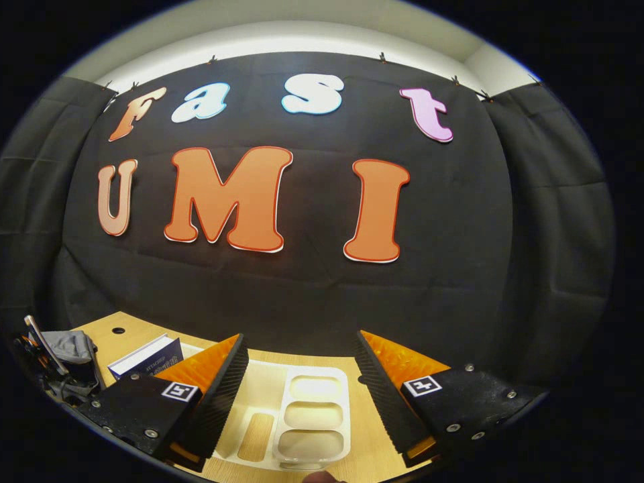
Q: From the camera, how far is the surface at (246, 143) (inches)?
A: 19.5
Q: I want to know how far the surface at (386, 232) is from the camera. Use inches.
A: 21.5
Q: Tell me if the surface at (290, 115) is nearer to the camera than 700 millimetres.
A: Yep
